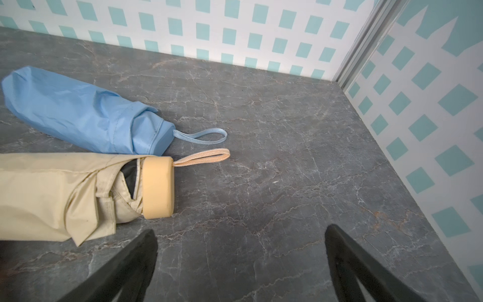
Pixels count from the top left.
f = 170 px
As the picture shows it, must the beige handle at (213, 155) be moved right or left so that it lines up with the unmoving gripper? Format: JSON
=> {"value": "right"}
Toward which side of the frame must the beige umbrella at (66, 195) be moved to get to the beige handle at (213, 155)? Say left or right. Format: JSON
=> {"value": "right"}
